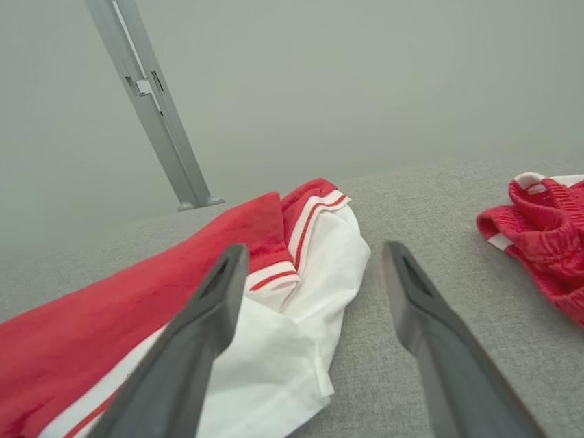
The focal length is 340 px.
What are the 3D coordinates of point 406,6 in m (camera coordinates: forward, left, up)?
(0.552, -0.189, 0.352)

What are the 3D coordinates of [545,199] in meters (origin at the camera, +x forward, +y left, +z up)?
(0.220, -0.171, 0.013)

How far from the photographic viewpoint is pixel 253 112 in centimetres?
64.6

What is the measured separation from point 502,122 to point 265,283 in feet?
2.147

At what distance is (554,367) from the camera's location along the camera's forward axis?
166 mm

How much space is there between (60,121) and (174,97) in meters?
0.233

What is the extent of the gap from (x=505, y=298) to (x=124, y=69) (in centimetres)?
67.1

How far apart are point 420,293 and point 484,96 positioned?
681mm

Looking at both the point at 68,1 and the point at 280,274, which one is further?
the point at 68,1

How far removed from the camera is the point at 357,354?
0.643 ft

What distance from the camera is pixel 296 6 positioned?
0.554 m

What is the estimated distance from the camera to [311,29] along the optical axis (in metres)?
0.572

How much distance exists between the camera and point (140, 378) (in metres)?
0.063

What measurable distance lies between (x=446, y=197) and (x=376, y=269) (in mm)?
125

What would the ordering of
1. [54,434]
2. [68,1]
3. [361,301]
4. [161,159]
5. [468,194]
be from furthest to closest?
1. [161,159]
2. [68,1]
3. [468,194]
4. [361,301]
5. [54,434]

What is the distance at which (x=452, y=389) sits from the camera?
0.063 metres

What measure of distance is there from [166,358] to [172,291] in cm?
15.9

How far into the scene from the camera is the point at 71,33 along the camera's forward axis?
577mm

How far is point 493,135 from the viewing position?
661mm

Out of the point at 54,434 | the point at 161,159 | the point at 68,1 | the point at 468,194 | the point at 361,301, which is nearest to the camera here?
the point at 54,434

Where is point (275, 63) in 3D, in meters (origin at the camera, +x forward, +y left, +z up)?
(0.600, 0.029, 0.275)
